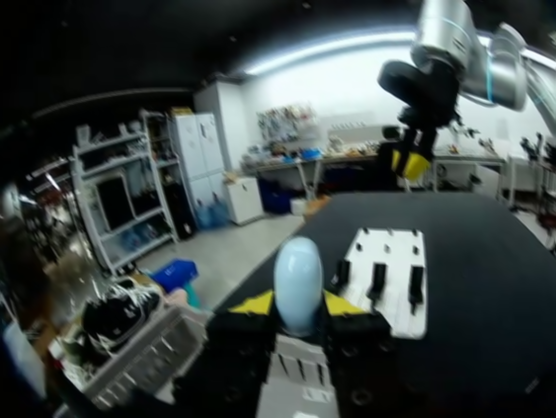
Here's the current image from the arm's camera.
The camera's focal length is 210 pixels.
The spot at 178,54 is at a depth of 2.56 m.
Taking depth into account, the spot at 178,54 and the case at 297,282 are 4.07 m apart.
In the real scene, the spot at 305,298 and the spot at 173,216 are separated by 3.28 m, point to point.
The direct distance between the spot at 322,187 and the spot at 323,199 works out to 0.26 m.
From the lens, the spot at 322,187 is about 3.00 m away.
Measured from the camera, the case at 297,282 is 0.09 m away.
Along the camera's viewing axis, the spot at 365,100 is 2.65 m out.
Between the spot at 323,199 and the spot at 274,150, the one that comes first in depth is the spot at 323,199.
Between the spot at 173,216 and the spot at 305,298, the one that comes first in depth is the spot at 305,298.
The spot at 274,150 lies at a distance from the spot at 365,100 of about 1.79 m.
